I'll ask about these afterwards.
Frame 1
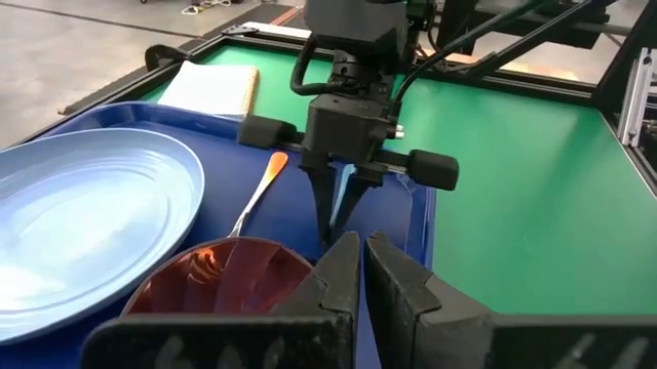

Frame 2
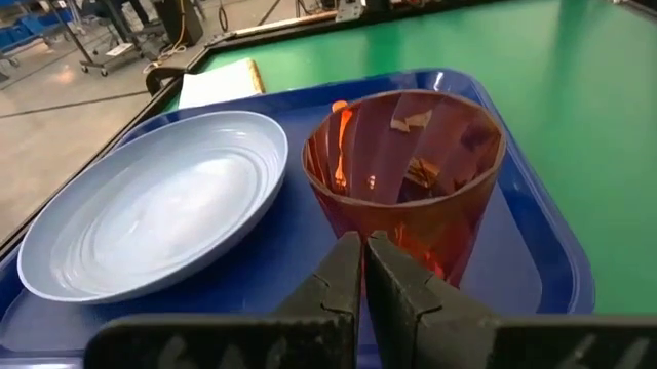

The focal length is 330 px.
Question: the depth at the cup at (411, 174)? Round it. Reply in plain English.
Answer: The cup at (411, 174) is at a depth of 21 cm.

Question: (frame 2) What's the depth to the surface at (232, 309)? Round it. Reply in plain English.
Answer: Relative to the camera, the surface at (232, 309) sits at a depth of 25 cm.

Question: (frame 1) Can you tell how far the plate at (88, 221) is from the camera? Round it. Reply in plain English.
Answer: The plate at (88, 221) appears at a camera distance of 33 cm.

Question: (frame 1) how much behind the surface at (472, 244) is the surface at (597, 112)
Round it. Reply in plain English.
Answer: Relative to the camera, the surface at (597, 112) is deeper than the surface at (472, 244) by 25 cm.

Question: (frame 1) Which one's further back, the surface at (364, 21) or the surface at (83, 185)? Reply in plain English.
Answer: Of the surface at (364, 21) and the surface at (83, 185), the more remote from the camera is the surface at (83, 185).

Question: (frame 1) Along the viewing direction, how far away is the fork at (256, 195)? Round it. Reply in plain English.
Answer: Along the camera's viewing axis, the fork at (256, 195) is 37 cm out.

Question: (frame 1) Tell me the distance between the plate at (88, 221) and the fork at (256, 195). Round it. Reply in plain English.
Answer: The plate at (88, 221) and the fork at (256, 195) are 17 cm apart.

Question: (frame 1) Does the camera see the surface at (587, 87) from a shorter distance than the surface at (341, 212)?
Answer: No.

